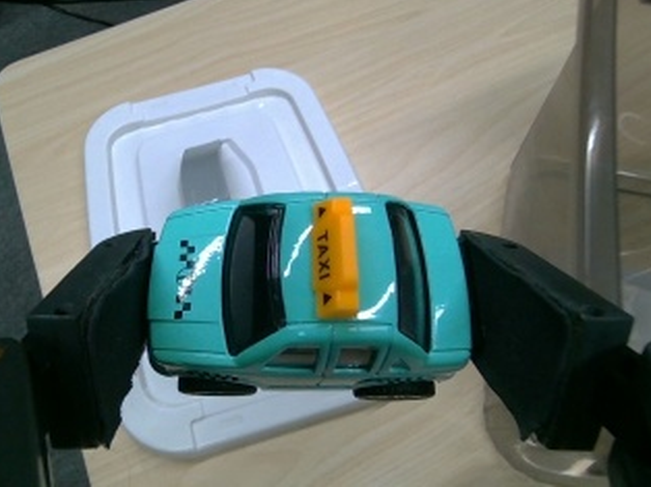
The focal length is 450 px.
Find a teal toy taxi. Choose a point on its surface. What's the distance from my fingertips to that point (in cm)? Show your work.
Where the fingertips would meet: pixel (305, 268), depth ≈ 11.4 cm
Teal toy taxi: pixel (307, 297), depth ≈ 8.0 cm
Forward = object depth - fingertip depth = 8.0 - 11.4 = -3.4 cm
Right of the fingertips ≈ -0.2 cm
Down from the fingertips ≈ 0.3 cm
Distance = √(forward² + right² + down²) = √((-3.4)² + (-0.2)² + 0.3²) = 3.4 cm
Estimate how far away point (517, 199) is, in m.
0.254
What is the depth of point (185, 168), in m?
0.258
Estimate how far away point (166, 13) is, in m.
0.390
